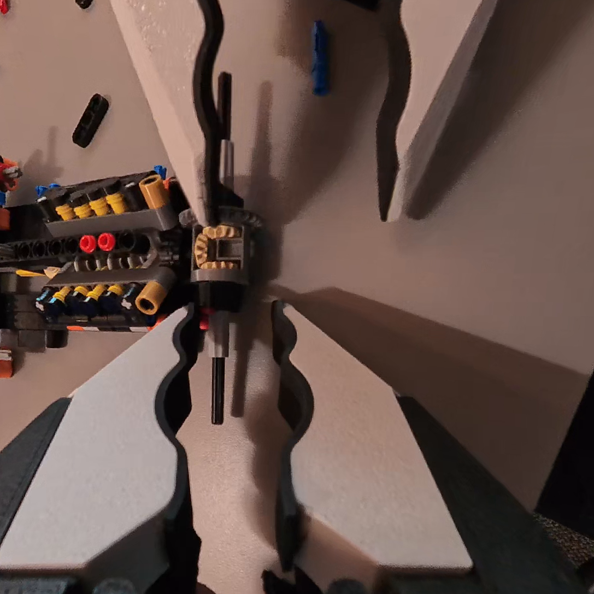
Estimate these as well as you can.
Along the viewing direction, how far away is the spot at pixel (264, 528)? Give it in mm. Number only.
142
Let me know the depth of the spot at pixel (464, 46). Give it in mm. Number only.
109
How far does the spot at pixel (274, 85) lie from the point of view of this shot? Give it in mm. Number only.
173
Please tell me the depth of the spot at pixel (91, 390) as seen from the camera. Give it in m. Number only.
0.09
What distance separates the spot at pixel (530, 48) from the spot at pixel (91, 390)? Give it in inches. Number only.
6
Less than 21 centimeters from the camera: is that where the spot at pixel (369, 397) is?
yes
